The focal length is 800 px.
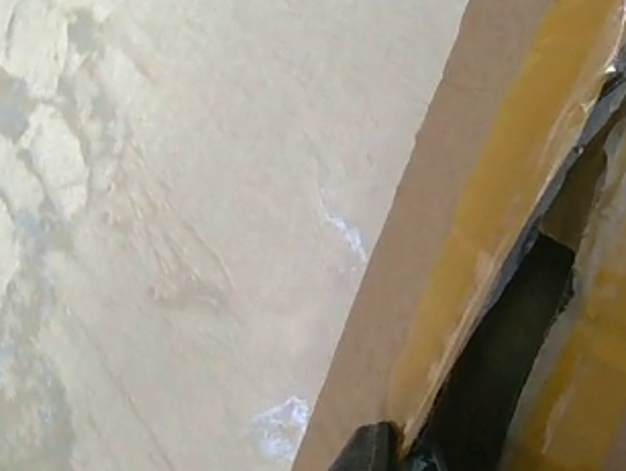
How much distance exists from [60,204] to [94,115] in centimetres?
3.9

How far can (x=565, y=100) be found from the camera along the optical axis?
116mm

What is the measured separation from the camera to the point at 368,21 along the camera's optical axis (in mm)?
281

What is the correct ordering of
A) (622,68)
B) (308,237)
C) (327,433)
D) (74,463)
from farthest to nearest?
(74,463) > (308,237) > (327,433) > (622,68)

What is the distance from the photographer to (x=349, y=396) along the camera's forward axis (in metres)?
0.156

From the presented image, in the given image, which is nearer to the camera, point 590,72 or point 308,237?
point 590,72

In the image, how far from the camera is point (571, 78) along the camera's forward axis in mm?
116

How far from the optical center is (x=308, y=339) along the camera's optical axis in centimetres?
29.9

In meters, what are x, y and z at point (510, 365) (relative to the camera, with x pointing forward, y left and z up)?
(0.124, -0.032, -0.021)

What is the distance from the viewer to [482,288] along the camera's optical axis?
12.2 cm

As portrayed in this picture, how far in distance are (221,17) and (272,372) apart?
0.430ft

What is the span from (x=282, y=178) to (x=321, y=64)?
0.140 feet

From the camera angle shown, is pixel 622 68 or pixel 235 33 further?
pixel 235 33

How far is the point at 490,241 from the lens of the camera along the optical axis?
12.3 cm

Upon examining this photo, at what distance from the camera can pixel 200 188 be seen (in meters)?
0.312

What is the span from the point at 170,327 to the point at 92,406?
52 mm

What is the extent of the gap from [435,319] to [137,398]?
225 millimetres

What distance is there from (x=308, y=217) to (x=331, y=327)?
0.041m

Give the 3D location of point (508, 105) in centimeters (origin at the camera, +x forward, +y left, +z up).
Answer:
(12.8, -3.2, 2.1)

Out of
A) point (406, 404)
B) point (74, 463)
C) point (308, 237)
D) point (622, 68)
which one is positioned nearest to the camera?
point (622, 68)

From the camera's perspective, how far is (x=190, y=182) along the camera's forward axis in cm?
31.3

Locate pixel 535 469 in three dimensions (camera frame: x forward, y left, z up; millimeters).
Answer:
(113, -33, -35)

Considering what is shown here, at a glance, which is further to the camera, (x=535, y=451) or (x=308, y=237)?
(x=308, y=237)
